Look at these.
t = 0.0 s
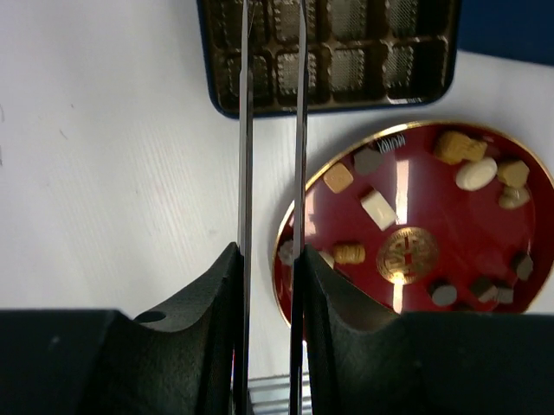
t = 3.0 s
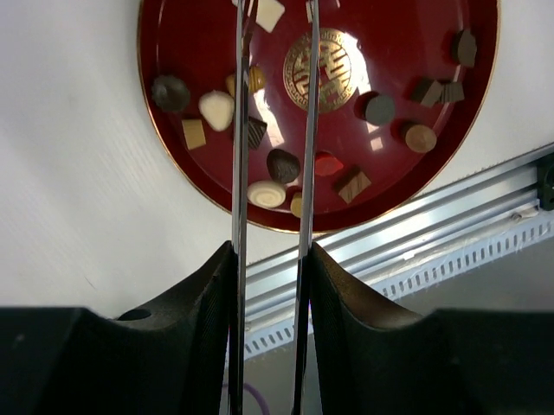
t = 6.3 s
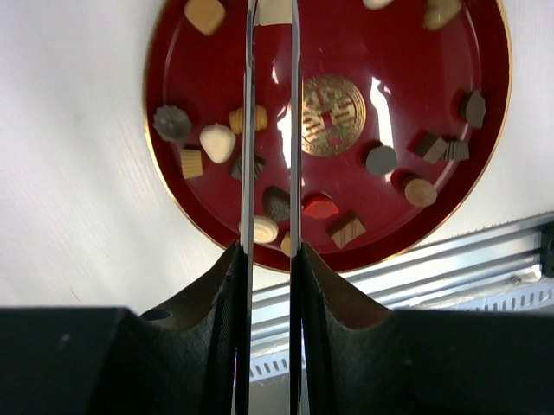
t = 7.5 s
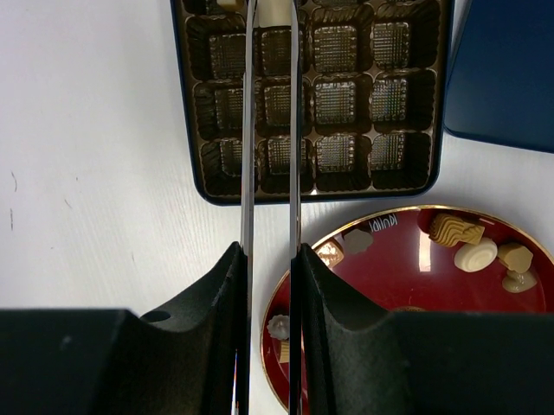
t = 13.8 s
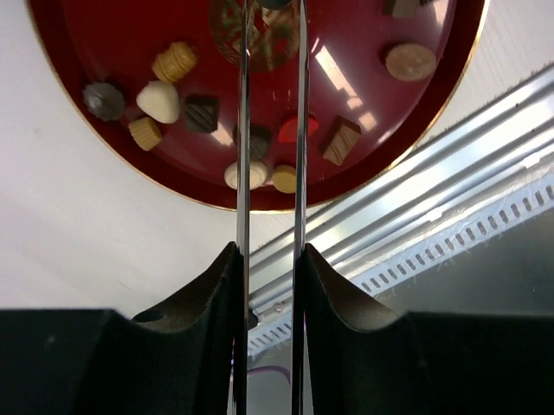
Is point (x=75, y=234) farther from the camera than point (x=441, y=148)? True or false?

True

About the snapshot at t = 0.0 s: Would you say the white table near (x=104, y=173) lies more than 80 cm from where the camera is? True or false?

False

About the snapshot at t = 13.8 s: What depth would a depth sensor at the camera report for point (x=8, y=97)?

28.0 cm

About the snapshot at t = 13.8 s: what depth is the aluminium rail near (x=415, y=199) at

32.1 cm

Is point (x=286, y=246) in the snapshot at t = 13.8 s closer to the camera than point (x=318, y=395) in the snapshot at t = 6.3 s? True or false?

False

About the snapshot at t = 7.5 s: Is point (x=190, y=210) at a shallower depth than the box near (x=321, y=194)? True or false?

False

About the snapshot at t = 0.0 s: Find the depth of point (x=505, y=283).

38.7 cm

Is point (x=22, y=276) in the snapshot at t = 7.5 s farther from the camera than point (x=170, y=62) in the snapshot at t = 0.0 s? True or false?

True

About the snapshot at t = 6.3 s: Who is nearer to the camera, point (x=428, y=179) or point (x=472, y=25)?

Point (x=472, y=25)

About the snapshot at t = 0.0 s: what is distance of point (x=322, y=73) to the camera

26.2 cm

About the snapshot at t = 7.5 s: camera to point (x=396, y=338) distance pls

3.8 cm

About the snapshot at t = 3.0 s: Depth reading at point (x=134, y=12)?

26.2 cm

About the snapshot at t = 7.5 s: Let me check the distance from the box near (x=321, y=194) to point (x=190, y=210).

13.6 cm

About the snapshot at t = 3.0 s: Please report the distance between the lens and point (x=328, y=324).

8.2 cm

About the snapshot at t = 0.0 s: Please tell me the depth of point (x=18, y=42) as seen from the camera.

28.0 cm

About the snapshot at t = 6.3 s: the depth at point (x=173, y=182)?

29.6 cm

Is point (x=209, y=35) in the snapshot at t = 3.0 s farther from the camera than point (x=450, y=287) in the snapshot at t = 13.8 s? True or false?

False

